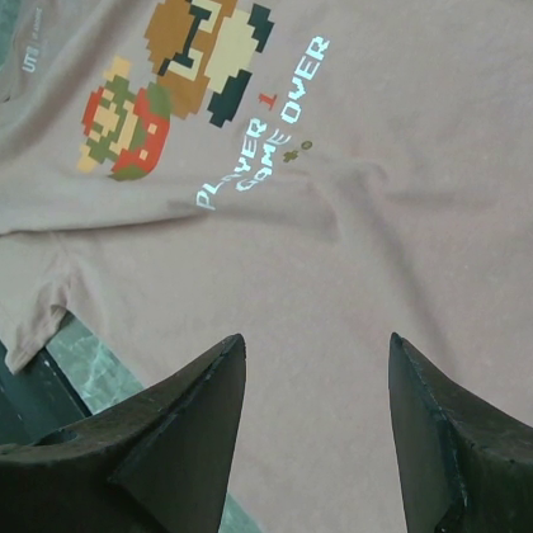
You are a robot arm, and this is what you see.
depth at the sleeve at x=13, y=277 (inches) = 17.8
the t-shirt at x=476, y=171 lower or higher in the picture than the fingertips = higher
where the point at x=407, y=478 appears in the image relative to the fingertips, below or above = below
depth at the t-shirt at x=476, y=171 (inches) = 10.3
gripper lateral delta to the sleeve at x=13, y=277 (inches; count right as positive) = -11.3
